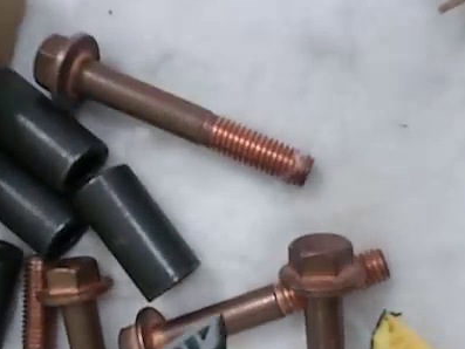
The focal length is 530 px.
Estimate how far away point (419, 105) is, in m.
0.141
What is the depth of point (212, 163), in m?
0.158
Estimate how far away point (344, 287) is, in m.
0.138
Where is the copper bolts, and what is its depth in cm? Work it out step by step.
Location: (170, 105)
Edges: (36, 53), (302, 151)
Size in pixels = √((302 - 36)² + (151 - 53)²) = 283 px
True size ≈ 7.7 cm
Depth = focal length × true size / size in pixels = 530 × 7.7 / 283 = 14.4 cm
